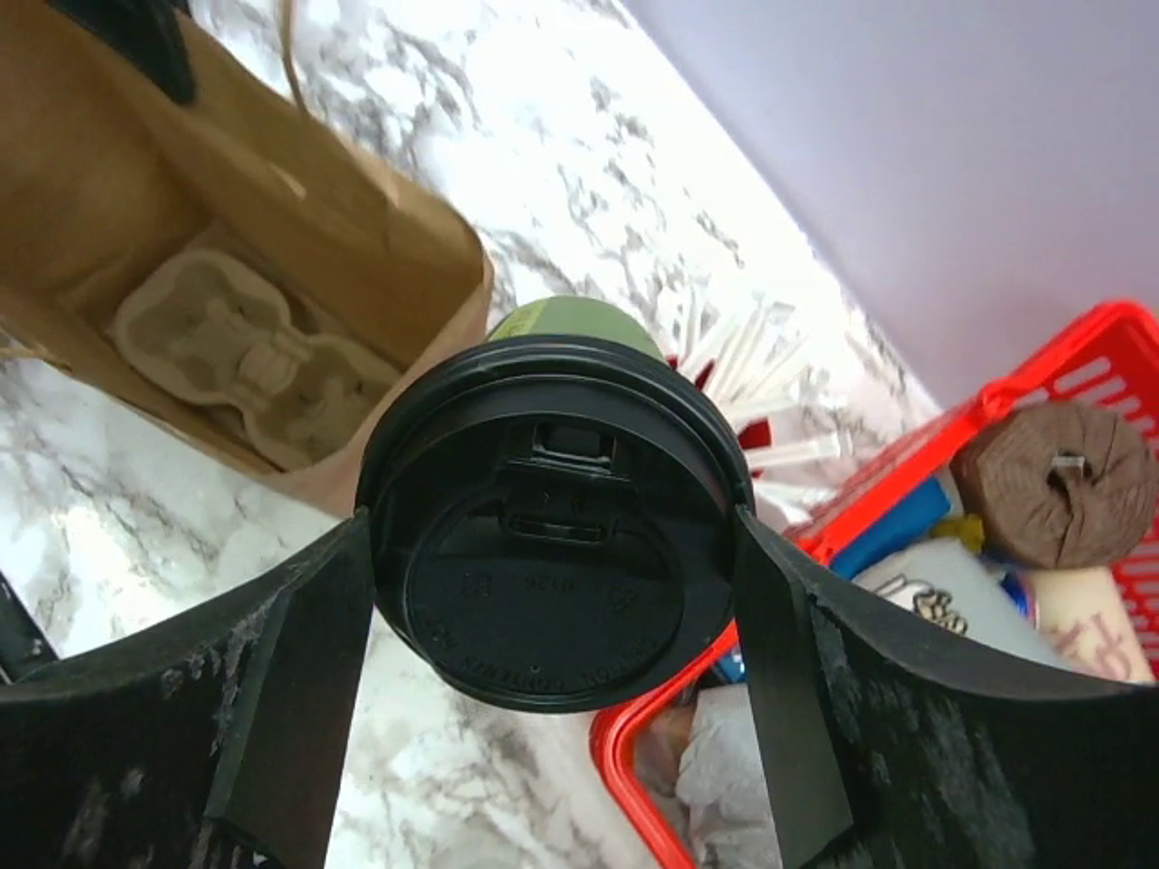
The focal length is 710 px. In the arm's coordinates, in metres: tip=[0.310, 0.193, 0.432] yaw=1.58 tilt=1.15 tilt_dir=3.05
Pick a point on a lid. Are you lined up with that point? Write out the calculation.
Lid: pixel (553, 484)
Where the gripper would land if it went straight down: (555, 532)
Error right in the picture ≈ -0.004 m
Error up in the picture ≈ 0.006 m
Picture right, in the arm's axes = (cos(yaw), sin(yaw)) = (cos(1.58), sin(1.58)) = (-0.009, 1.000)
Picture up, in the arm's axes = (-sin(yaw), cos(yaw)) = (-1.000, -0.009)
Move = error right × picture right + error up × picture up = -0.004 × (-0.009, 1.000) + 0.006 × (-1.000, -0.009) = (-0.006, -0.004) m
New position = tip + move = (0.310, 0.193) + (-0.006, -0.004) = (0.304, 0.189) m
Length of the move = √((-0.006)² + (-0.004)²) = 0.007 m
Lined up (within 0.02 m)? 0.007 < 0.02, so yes
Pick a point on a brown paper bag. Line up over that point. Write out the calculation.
Brown paper bag: pixel (118, 172)
Where the gripper would land if it went straight down: (555, 532)
Error right in the picture ≈ -0.222 m
Error up in the picture ≈ 0.256 m
Picture right, in the arm's axes = (cos(yaw), sin(yaw)) = (cos(1.58), sin(1.58)) = (-0.009, 1.000)
Picture up, in the arm's axes = (-sin(yaw), cos(yaw)) = (-1.000, -0.009)
Move = error right × picture right + error up × picture up = -0.222 × (-0.009, 1.000) + 0.256 × (-1.000, -0.009) = (-0.254, -0.224) m
New position = tip + move = (0.310, 0.193) + (-0.254, -0.224) = (0.056, -0.031) m
Length of the move = √((-0.254)² + (-0.224)²) = 0.339 m
Lined up to begin with (within 0.02 m)? 0.339 ≥ 0.02, so no
